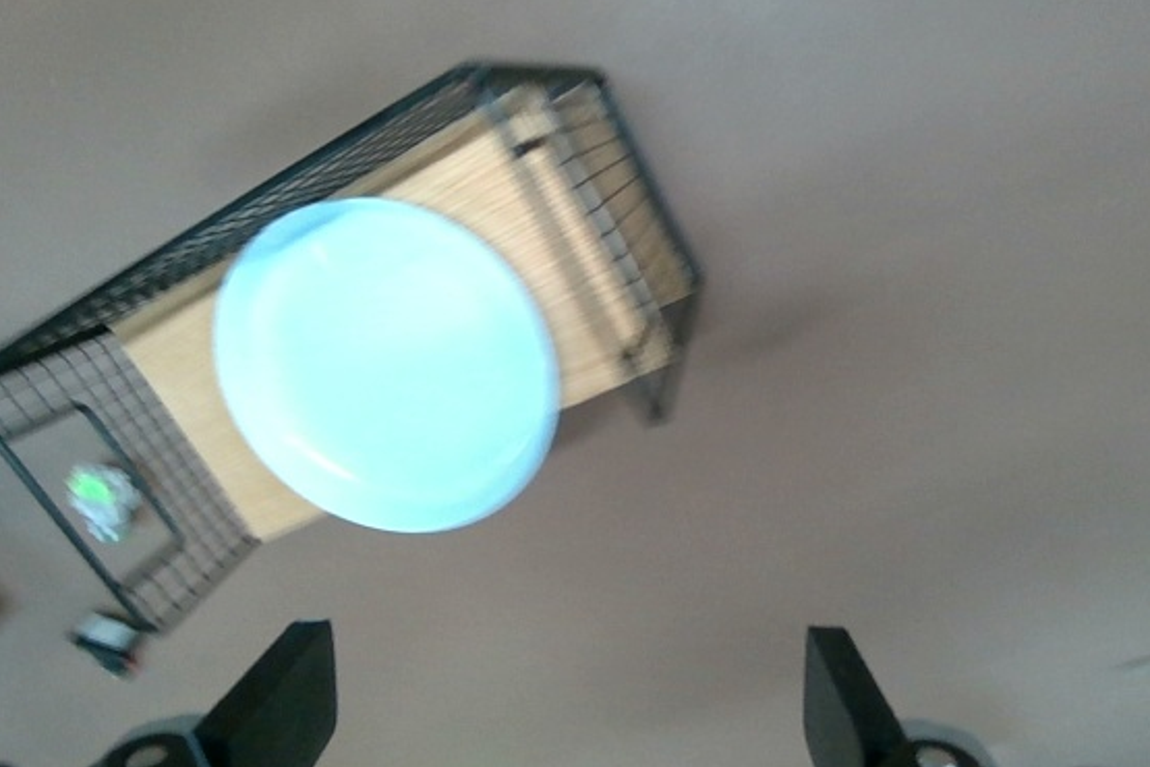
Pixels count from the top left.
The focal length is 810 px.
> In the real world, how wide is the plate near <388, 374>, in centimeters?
18.2 centimeters wide.
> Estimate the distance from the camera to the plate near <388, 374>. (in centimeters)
The depth is 43.2 centimeters.
